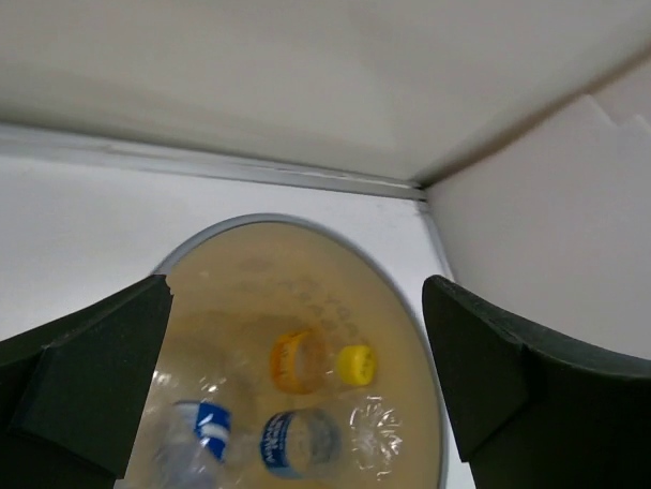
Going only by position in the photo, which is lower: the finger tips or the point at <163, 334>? the point at <163, 334>
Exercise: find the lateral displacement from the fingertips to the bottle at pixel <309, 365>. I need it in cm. 0.5 centimetres right
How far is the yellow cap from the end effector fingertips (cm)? ~22.8 centimetres
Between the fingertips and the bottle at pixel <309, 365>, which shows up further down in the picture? the bottle at pixel <309, 365>
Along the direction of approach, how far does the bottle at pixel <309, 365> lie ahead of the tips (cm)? ~7.0 centimetres
